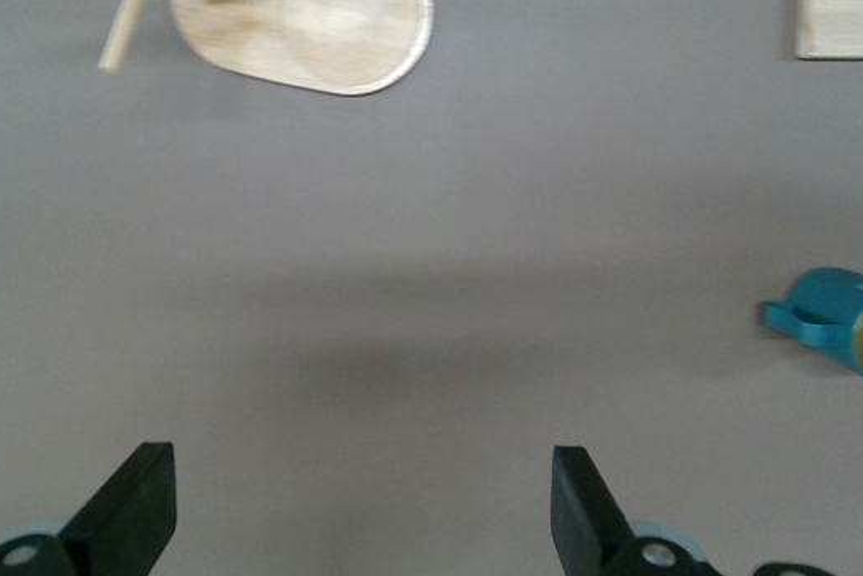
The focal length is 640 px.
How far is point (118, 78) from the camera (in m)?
0.55
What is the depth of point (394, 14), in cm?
53.5
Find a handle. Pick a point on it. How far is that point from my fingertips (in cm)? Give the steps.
Where the fingertips would meet: at (366, 458), depth ≈ 16.4 cm
Handle: at (815, 333), depth ≈ 49.7 cm
Ahead = object depth − fingertip depth = 49.7 − 16.4 = 33.3 cm
Right of the fingertips ≈ 33.1 cm
Down from the fingertips ≈ 3.0 cm
Straight-line distance = √(ahead² + right² + down²) = √(33.3² + 33.1² + 3.0²) = 47.0 cm
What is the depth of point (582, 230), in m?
0.56
